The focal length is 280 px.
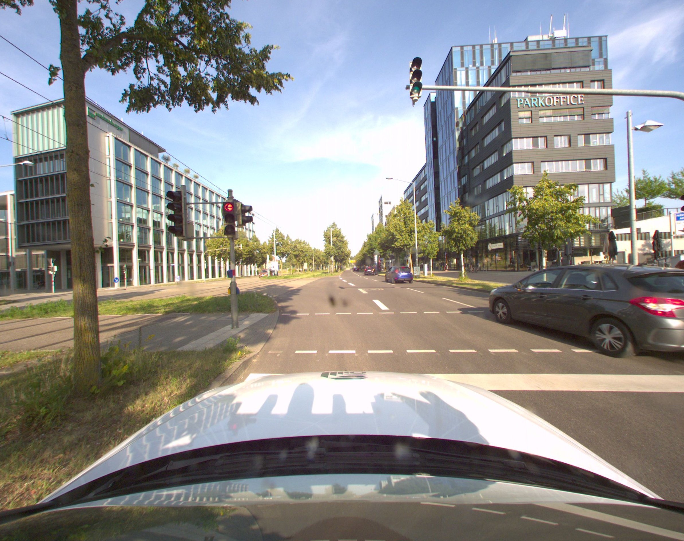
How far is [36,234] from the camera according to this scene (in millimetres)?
42946

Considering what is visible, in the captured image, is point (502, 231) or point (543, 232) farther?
point (502, 231)

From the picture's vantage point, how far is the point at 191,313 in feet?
30.6

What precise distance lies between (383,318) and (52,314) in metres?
12.2

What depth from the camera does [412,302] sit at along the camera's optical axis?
37.0 ft

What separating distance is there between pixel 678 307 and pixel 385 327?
186 inches

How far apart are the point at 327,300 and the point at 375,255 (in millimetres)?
52101

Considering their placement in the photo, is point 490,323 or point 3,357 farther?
point 490,323

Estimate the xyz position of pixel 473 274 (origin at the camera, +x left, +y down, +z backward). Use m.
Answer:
(-17.59, 0.48, -37.47)

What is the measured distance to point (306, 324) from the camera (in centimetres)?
751

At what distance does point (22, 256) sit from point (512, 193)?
8742 centimetres

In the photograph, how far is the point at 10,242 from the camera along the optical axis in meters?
50.4

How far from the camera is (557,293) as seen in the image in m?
5.53

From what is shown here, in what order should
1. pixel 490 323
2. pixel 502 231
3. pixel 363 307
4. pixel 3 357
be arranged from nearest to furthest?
pixel 3 357 → pixel 490 323 → pixel 363 307 → pixel 502 231

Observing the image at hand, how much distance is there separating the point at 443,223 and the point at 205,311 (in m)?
17.8

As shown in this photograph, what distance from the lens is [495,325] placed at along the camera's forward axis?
693 centimetres

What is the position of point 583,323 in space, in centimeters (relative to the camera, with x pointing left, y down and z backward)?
(-428, 92, -498)

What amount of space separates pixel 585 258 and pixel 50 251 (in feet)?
276

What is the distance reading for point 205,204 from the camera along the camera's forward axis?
690 centimetres

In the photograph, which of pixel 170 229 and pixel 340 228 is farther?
pixel 340 228

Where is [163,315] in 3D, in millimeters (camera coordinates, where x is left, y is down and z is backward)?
(6049, 1501, -9358)

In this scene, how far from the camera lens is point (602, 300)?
4.66 metres

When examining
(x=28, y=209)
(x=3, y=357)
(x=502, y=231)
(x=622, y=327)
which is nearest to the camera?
(x=622, y=327)
